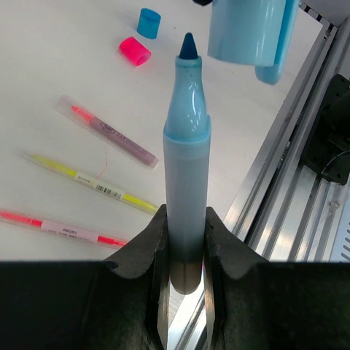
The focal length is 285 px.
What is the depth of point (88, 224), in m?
0.26
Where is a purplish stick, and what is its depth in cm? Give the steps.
Position in the image: (109, 131)
Opposite edges: (58, 101), (156, 163)
Size in pixels = √((156 - 58)² + (163 - 101)²) = 116 px
Physical size ≈ 12.2 cm
Distance = focal length × physical size / size in pixels = 285 × 12.2 / 116 = 30.0 cm
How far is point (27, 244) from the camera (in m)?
0.24
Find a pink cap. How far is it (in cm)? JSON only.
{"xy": [135, 51], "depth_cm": 34.0}
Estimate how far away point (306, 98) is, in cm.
44.3
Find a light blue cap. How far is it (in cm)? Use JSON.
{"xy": [251, 33], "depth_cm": 6.5}
